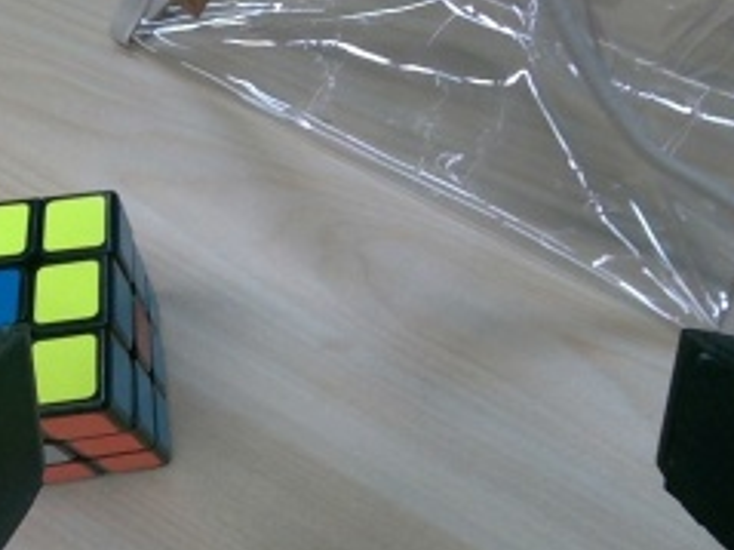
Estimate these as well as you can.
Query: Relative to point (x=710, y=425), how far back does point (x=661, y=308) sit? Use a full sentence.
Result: Behind point (x=710, y=425), at a greater camera distance, sits point (x=661, y=308), by 128 mm.
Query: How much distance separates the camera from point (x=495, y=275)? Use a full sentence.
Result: The distance from the camera to point (x=495, y=275) comes out to 219 mm.
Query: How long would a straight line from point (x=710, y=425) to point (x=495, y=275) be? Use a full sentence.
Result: The distance from point (x=710, y=425) to point (x=495, y=275) is 133 mm.
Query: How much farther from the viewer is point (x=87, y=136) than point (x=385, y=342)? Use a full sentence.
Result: Subtracting the depth of point (x=385, y=342) from that of point (x=87, y=136) gives 34 mm.
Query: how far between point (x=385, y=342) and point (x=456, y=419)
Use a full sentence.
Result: The estimated distance from point (x=456, y=419) to point (x=385, y=342) is 31 mm.
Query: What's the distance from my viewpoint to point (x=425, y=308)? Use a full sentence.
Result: The camera is separated from point (x=425, y=308) by 211 mm.
